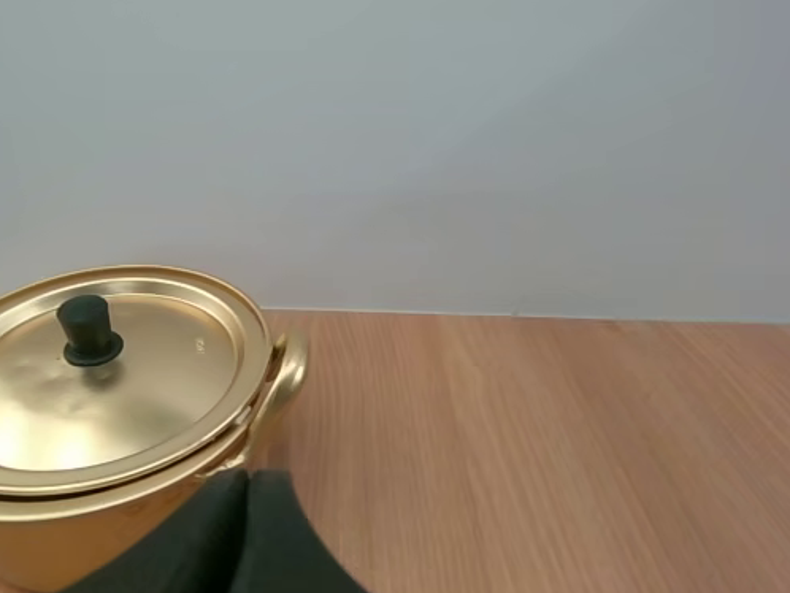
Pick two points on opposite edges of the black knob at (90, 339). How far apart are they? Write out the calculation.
Physical span ≈ 3.2 cm
Edges: (76, 296), (99, 364)
Apparent span = sqrt((99 - 76)^2 + (364 - 296)^2) = 72 px
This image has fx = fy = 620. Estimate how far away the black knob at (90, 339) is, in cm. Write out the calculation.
Depth = focal length * physical span / apparent span = 620 * 3.2 / 72 = 27.6 cm
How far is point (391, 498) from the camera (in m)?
0.32
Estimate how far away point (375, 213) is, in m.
0.45
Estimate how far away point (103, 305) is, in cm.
27.1
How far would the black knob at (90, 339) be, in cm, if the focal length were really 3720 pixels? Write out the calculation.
Depth = focal length * physical span / apparent span = 3720 * 3.2 / 72 = 165.3 cm
